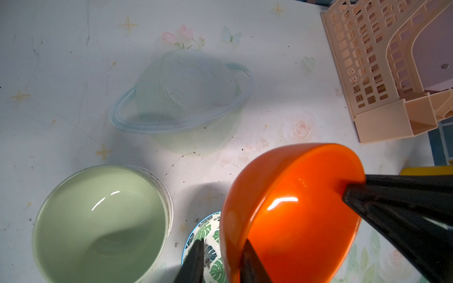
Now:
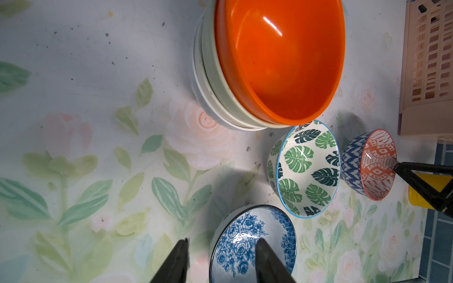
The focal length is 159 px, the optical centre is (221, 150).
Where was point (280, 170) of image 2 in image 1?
[213, 251]
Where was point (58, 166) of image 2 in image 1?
out of view
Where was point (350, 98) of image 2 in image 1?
[280, 141]
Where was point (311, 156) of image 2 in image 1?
hidden
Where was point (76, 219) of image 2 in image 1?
out of view
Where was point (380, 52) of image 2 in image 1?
[303, 78]
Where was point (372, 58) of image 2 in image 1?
[295, 90]
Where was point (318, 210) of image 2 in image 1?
out of view
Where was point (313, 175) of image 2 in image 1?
hidden
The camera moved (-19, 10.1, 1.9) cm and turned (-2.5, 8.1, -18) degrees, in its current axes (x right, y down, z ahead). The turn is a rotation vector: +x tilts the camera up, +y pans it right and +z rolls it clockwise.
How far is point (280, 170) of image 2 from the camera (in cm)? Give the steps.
Match in image 1: (213, 251)
Lens distortion: small, but non-square pixels can throw off triangulation
Estimated depth ~ 24.7 cm
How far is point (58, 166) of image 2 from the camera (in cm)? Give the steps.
Match in image 1: out of view, so can't triangulate
Estimated depth ~ 15.1 cm
